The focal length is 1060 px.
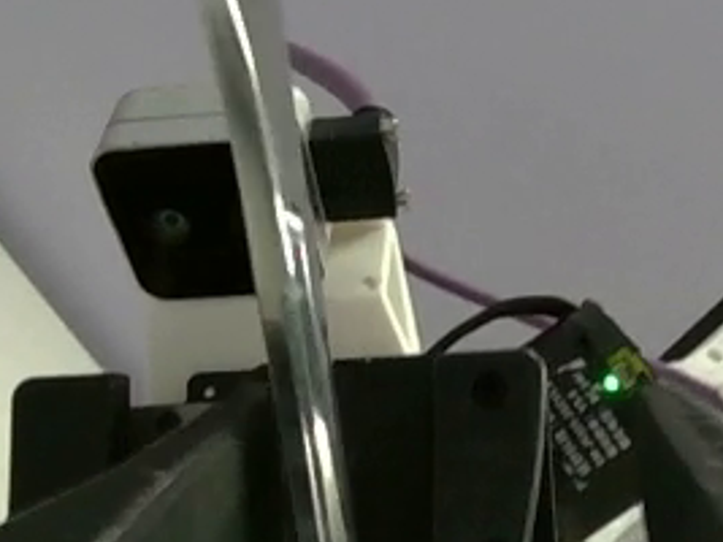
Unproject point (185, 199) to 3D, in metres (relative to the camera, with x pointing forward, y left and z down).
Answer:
(0.230, 0.036, -0.015)

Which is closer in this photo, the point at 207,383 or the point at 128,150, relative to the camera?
the point at 128,150

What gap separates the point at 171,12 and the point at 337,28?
5.00 inches

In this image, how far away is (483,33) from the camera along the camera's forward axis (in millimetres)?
827

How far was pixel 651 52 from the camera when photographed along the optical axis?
2.692 ft

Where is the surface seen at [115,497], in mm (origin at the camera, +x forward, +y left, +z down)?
(102, 23, 21)

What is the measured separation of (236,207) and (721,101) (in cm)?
68.2

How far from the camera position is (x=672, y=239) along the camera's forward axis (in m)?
0.848

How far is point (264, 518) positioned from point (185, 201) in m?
0.104

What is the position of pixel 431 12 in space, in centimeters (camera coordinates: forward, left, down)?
(82.7, -5.6, -20.1)

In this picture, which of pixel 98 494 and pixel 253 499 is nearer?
pixel 98 494

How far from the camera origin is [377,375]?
0.214 metres

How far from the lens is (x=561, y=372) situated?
0.284 metres

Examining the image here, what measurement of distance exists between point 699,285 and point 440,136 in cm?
24.7

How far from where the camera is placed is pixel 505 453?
19.5cm

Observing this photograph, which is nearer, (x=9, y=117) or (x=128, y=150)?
(x=128, y=150)

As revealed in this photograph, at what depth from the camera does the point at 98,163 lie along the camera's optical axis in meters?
0.225

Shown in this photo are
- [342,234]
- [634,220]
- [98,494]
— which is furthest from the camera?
[634,220]

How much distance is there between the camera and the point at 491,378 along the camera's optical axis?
206mm

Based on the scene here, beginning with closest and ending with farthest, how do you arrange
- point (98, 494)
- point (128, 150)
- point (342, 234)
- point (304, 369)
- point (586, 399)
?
point (98, 494) → point (304, 369) → point (128, 150) → point (342, 234) → point (586, 399)

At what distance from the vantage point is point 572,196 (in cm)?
84.6

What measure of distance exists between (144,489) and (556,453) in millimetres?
191

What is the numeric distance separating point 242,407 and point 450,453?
0.073 meters
